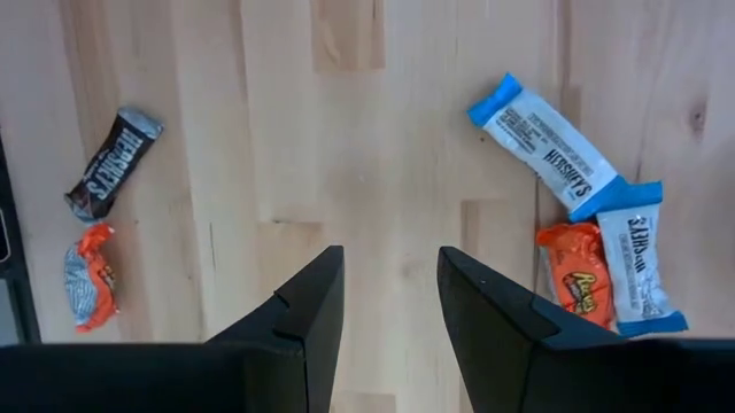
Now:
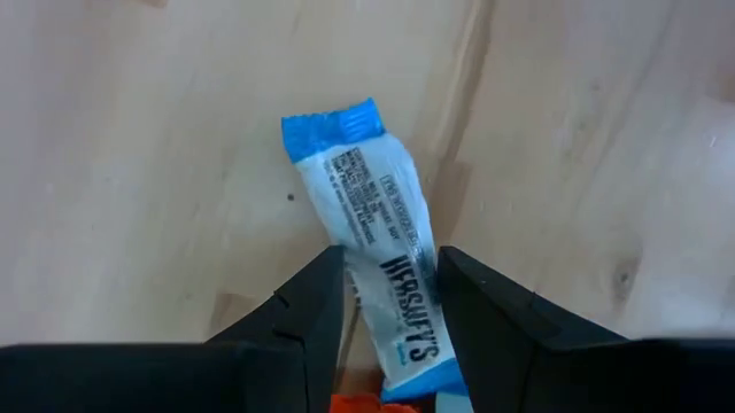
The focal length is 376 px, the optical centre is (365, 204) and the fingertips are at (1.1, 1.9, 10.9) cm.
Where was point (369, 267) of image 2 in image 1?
[537, 161]
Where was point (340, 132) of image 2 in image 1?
[498, 102]
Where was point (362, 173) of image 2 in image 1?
[517, 118]
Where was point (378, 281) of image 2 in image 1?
[545, 166]
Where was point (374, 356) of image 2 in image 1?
[557, 200]
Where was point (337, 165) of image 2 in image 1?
[502, 119]
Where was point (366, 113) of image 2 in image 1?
[508, 84]
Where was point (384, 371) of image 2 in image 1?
[566, 206]
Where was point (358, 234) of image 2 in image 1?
[526, 148]
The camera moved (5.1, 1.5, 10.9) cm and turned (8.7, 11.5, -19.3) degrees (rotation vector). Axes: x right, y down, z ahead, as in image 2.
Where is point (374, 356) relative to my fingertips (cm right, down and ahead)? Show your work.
Same point in image 1: (557, 200)
Lens distortion: small
With the camera's turn undone = (557, 200) rotated by (-8.7, -11.5, 19.3) degrees = (456, 303)
Shift in x = 456 - 374 = 82 px
Pixels from centre = 456 - 365 = 91 px
Depth = (focal length * move right - pixels from centre * move ahead) / shift = (376 * 5.1 - 91 * 10.9) / 82 = (1917.6 - 991.9) / 82 = 925.7 / 82 = 11.3 cm
Right of the camera = (x - centre x) * depth / focal length = (374 - 365) * 11.3 / 376 = 0.3 cm
Down from the camera = (y - centre y) * depth / focal length = (356 - 204) * 11.3 / 376 = 4.6 cm
Offset = (right, down, depth) - fingertips = (0.3, 4.6, 11.3) - (1.1, 1.9, 10.9) = (-0.8, 2.7, 0.4) cm
Between the fingers? no
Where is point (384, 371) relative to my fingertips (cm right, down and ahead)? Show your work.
Same point in image 1: (566, 206)
Lens distortion: small
With the camera's turn undone = (566, 206) rotated by (-8.7, -11.5, 19.3) degrees = (462, 311)
Shift in x = 462 - 384 = 78 px
Pixels from centre = 462 - 365 = 97 px
Depth = (focal length * move right - pixels from centre * move ahead) / shift = (376 * 5.1 - 97 * 10.9) / 78 = (1917.6 - 1057.3) / 78 = 860.3 / 78 = 11.0 cm
Right of the camera = (x - centre x) * depth / focal length = (384 - 365) * 11.0 / 376 = 0.6 cm
Down from the camera = (y - centre y) * depth / focal length = (371 - 204) * 11.0 / 376 = 4.9 cm
Offset = (right, down, depth) - fingertips = (0.6, 4.9, 11.0) - (1.1, 1.9, 10.9) = (-0.5, 3.0, 0.1) cm
Between the fingers? no
